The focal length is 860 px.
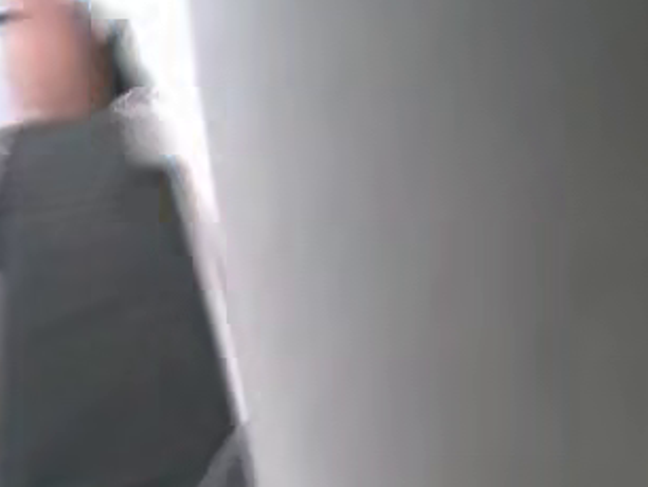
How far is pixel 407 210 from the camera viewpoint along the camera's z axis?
1.82 inches

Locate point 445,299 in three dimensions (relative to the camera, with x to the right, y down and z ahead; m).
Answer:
(0.007, 0.003, 0.047)

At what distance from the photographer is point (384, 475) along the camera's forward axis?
5.3 cm

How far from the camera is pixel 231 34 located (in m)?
0.05

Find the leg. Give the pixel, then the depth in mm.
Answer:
[602,303], 45 mm

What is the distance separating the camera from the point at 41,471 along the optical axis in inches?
13.18

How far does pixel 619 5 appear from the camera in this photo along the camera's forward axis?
0.131 feet

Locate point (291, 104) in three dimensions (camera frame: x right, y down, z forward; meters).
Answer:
(-0.002, -0.007, 0.048)

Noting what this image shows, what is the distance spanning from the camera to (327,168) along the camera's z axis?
0.05 meters

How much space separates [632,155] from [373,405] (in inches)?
0.83

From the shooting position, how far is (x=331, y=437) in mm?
54

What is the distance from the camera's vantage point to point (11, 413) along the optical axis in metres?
0.36

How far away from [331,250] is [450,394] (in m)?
0.01

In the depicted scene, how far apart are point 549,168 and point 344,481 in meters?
0.03
